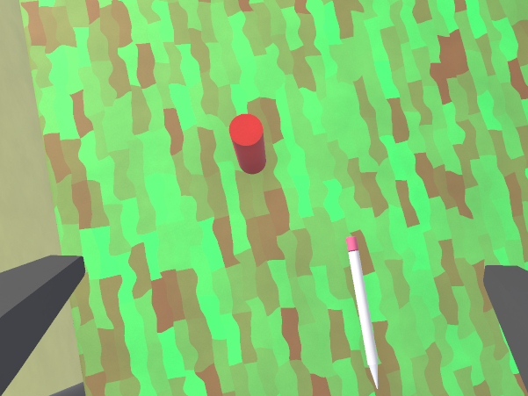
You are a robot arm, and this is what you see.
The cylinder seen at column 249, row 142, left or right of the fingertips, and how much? 4.3 cm left
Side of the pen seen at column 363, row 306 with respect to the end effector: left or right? right
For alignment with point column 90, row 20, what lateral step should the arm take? 18.8 cm left
